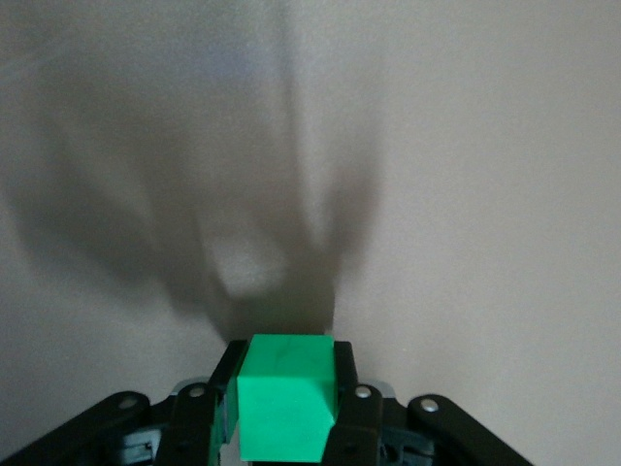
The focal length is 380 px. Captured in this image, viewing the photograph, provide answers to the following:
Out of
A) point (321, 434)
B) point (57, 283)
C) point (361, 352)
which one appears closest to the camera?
point (321, 434)

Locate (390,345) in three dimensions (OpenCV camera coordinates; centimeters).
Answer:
(3.6, 5.1, 17.7)

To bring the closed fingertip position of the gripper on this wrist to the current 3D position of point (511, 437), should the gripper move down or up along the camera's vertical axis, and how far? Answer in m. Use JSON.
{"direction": "down", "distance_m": 0.050}

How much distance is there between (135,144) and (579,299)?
0.208 metres

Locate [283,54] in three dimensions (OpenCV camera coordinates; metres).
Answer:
(-0.010, -0.062, 0.128)

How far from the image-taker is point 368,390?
118 millimetres

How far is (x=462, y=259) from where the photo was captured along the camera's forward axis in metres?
0.165

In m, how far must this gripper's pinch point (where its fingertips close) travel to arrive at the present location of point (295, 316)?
0.027

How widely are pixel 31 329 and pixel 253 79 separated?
0.435ft

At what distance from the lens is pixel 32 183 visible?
5.18 inches

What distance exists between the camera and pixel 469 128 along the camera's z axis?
0.144 metres

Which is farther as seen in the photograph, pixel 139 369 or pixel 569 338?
pixel 569 338

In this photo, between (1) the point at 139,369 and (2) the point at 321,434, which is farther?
(1) the point at 139,369

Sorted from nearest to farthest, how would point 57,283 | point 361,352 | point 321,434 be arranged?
point 321,434, point 57,283, point 361,352

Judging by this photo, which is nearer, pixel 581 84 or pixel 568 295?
pixel 581 84

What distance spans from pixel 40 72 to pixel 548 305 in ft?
0.749

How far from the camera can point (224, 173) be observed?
5.47 inches

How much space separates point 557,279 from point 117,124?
0.646ft

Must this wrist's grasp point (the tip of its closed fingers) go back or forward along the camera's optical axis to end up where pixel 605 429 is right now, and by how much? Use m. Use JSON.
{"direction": "forward", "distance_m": 0.052}

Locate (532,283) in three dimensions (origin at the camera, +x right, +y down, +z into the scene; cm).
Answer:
(10.2, 2.2, 17.5)

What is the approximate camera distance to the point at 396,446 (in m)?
0.106

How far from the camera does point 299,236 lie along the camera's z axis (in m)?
0.152

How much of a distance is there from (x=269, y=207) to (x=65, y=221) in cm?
7.6

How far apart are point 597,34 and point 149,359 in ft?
0.719

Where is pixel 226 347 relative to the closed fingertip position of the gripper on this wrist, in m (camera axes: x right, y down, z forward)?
(-0.028, -0.013, 0.003)

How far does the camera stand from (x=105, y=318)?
0.153 meters

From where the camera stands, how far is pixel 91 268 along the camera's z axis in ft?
0.478
